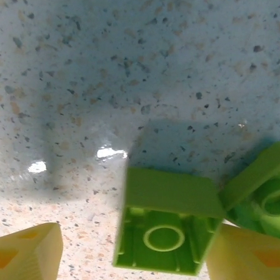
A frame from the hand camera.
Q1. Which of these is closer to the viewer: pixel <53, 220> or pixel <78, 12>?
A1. Pixel <78, 12> sits closer.

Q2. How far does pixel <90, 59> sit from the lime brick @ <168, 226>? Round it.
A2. About 6 cm.

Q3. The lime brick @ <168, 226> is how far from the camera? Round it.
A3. The camera is 8 cm from the lime brick @ <168, 226>.

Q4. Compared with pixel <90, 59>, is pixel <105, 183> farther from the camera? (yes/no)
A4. yes

